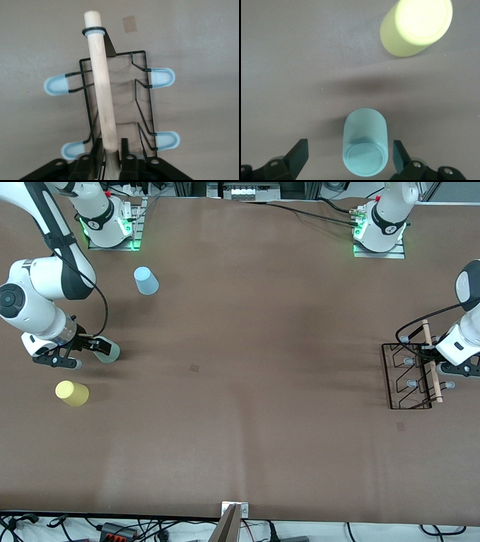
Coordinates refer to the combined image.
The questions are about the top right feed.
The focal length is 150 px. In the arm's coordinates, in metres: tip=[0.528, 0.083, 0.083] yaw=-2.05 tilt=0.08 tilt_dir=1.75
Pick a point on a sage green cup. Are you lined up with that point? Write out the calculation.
Sage green cup: at (365, 146)
Where the gripper would land: (353, 137)
Offset right in the image ≈ 0.015 m
Offset up in the image ≈ -0.007 m
Image right, in the arm's axes = (cos(yaw), sin(yaw)) = (cos(-2.05), sin(-2.05)) = (-0.461, -0.887)
Image up, in the arm's axes = (-sin(yaw), cos(yaw)) = (0.887, -0.461)
Move = offset right · image right + offset up · image up = 0.015 · (-0.461, -0.887) + (-0.007) · (0.887, -0.461) = (-0.013, -0.010) m
Goal = tip + move = (0.528, 0.083) + (-0.013, -0.010) = (0.515, 0.073) m
Distance to move = √((-0.013)² + (-0.010)²) = 0.016 m
Lined up (within 0.02 m)? 0.016 < 0.02, so yes
